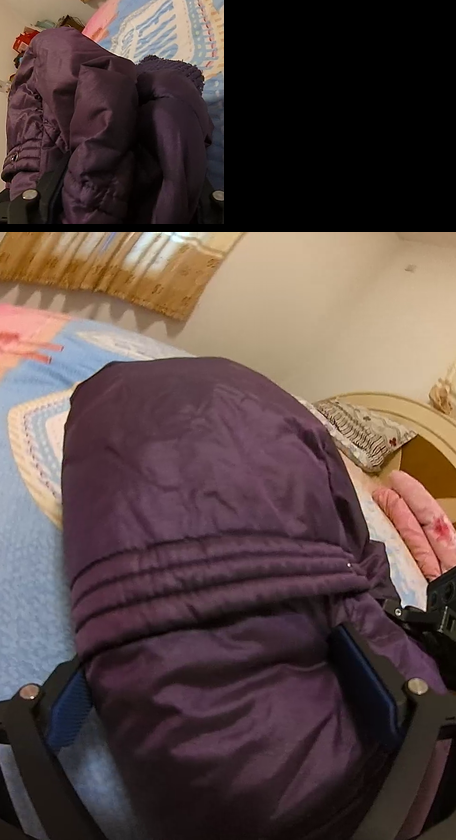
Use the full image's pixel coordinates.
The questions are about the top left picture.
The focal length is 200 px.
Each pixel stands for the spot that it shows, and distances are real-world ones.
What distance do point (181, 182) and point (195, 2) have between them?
286 mm

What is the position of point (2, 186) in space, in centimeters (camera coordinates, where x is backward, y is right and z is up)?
(-169.9, -112.5, -76.3)

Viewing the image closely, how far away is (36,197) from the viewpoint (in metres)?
0.075

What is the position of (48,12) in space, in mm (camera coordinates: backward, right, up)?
(-2245, -834, 1269)

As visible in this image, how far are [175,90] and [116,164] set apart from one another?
4.6 centimetres

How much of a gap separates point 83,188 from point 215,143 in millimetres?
107

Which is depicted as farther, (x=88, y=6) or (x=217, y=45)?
(x=88, y=6)

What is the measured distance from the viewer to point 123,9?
64.0cm

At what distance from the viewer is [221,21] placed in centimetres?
18.4

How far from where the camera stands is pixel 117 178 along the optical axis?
75 mm

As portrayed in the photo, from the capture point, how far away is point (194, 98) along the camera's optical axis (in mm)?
92

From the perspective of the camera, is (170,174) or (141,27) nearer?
(170,174)

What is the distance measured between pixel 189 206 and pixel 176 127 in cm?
3.4

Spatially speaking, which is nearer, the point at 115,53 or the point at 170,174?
the point at 170,174

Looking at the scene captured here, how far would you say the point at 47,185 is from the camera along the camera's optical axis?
0.276 feet

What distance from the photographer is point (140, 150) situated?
0.086m

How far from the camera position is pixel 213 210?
6.8cm

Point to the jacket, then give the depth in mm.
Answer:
(109, 128), 78 mm
